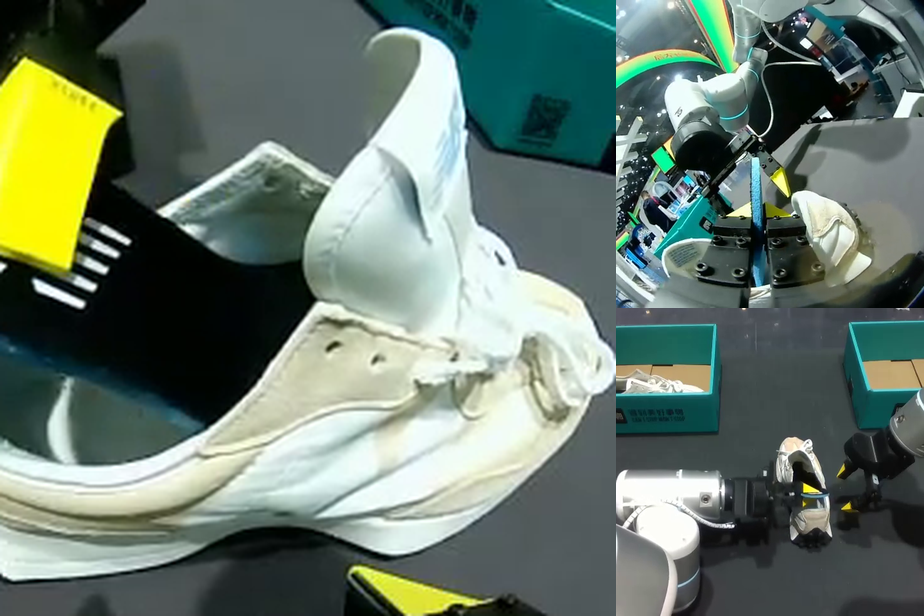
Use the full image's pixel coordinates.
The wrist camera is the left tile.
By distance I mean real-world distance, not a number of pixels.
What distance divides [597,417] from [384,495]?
179 millimetres

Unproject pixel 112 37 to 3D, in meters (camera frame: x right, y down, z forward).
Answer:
(-0.169, -0.274, 0.445)

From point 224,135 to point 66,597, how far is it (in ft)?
0.993

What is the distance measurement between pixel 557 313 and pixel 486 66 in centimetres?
28.8

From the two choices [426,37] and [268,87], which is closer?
[426,37]

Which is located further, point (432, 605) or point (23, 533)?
point (23, 533)

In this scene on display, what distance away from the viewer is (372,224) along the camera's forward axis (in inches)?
3.91

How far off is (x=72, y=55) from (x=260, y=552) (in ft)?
0.593

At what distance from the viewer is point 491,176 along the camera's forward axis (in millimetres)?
381

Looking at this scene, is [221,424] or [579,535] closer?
[221,424]

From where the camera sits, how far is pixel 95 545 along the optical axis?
0.152 metres

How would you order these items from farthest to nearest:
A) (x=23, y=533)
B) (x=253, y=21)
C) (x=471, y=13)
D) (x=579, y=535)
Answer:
1. (x=253, y=21)
2. (x=471, y=13)
3. (x=579, y=535)
4. (x=23, y=533)

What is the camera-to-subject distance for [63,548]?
0.152 meters

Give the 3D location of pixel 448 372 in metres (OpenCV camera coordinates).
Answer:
(0.039, 0.016, 0.138)

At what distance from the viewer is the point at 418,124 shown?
3.79 inches

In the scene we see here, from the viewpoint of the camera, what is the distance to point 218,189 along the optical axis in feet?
0.492

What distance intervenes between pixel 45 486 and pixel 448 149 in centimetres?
12.0

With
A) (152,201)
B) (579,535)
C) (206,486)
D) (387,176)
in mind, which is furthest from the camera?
(152,201)

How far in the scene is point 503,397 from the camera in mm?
179

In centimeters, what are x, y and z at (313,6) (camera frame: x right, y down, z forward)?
(3.2, -36.2, 56.1)

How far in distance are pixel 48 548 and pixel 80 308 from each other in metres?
0.110

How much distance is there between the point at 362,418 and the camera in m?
0.133

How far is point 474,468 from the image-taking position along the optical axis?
0.176 meters
